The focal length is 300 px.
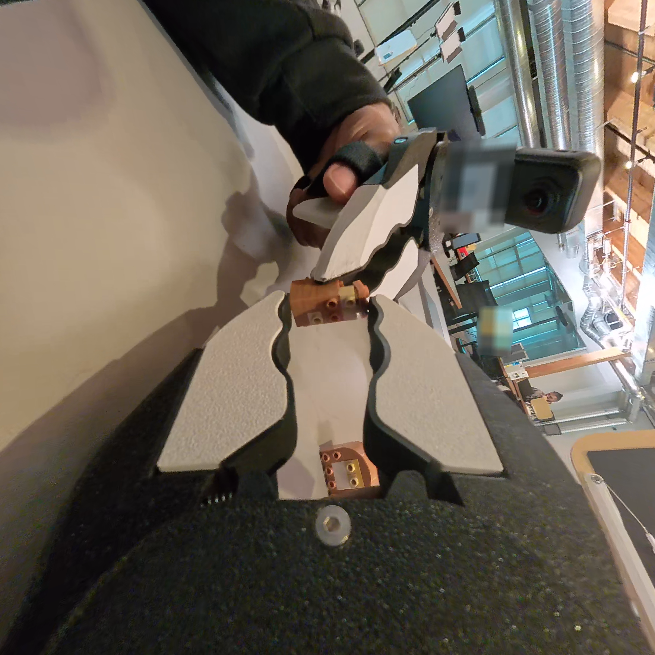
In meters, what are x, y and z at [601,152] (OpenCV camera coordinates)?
(3.913, -2.500, 4.133)

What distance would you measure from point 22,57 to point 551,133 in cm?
641.8

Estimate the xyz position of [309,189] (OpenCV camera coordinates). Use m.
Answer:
(-0.012, -0.094, 0.200)

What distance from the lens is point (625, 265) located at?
444.6cm

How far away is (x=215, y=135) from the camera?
0.721ft

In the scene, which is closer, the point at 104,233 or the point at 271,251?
the point at 104,233

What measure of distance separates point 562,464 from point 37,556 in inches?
5.36

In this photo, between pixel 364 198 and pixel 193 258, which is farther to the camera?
pixel 193 258

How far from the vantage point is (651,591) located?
362 millimetres

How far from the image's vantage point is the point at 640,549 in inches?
15.54

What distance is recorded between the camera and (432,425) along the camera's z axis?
72 millimetres

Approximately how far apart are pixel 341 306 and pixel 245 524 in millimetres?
94

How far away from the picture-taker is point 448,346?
0.314ft

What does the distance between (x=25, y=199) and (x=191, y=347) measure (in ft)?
0.265

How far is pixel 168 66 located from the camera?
20.2cm

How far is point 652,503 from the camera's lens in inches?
16.35

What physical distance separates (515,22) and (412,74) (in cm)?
145.6

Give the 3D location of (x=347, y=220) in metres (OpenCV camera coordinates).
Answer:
(0.010, -0.051, 0.140)

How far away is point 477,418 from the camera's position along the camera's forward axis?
7.3 centimetres

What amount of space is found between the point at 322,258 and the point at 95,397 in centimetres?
10.2

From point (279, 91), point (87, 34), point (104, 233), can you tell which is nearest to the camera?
point (104, 233)

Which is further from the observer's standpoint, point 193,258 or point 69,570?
point 193,258

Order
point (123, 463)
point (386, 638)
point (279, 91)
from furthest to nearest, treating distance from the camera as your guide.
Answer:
point (279, 91) → point (123, 463) → point (386, 638)
